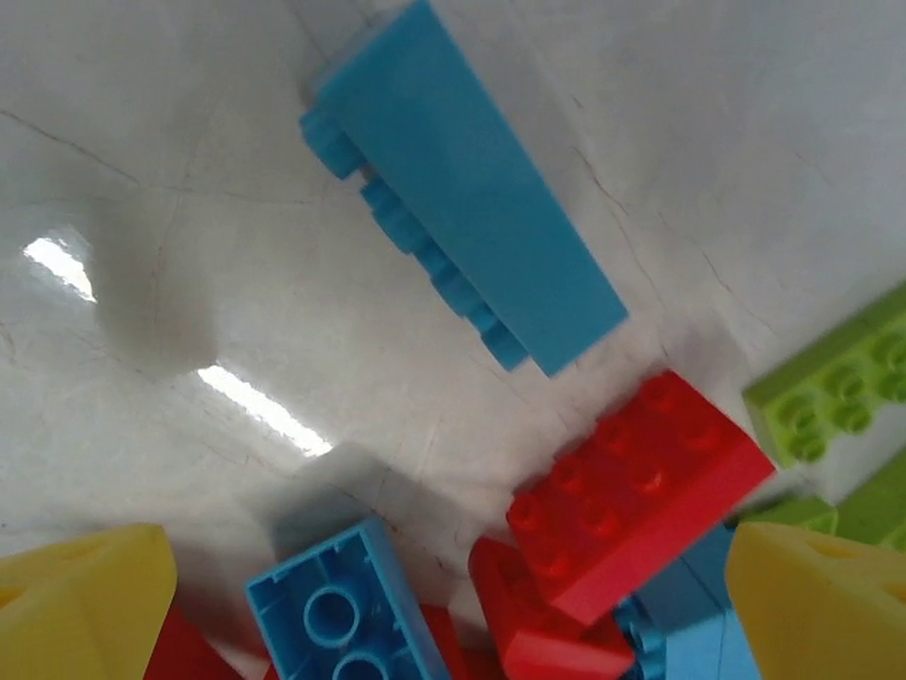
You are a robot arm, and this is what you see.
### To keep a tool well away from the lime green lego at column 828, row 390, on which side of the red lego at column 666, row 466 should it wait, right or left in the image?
left

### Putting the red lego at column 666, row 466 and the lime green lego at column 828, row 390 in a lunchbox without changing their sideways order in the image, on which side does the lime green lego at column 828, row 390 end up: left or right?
right

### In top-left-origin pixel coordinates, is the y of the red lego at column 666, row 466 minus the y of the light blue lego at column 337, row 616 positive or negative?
negative

